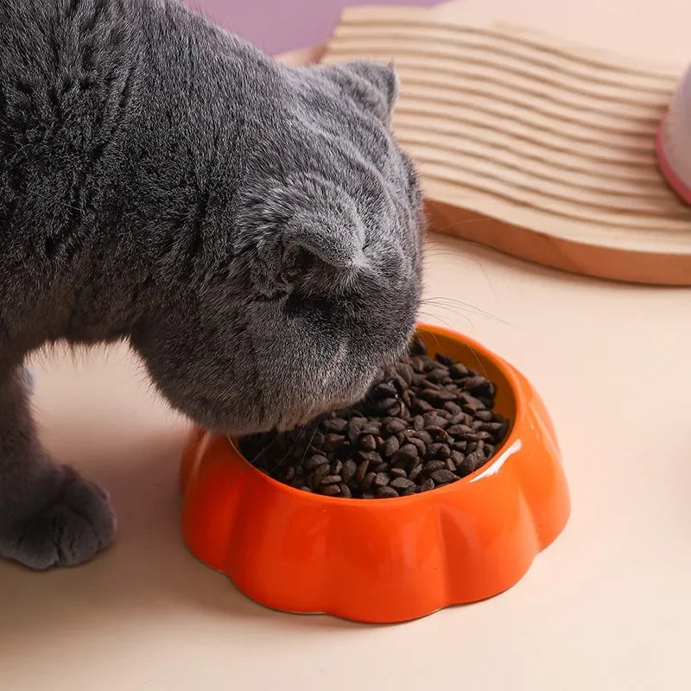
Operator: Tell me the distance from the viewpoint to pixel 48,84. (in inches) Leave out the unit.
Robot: 20.3
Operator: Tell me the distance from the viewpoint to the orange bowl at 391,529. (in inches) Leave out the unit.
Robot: 21.9
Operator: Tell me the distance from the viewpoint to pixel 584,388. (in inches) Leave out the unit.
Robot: 26.7
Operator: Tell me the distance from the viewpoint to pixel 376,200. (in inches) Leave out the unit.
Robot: 20.8
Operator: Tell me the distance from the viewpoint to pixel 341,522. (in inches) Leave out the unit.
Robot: 22.0
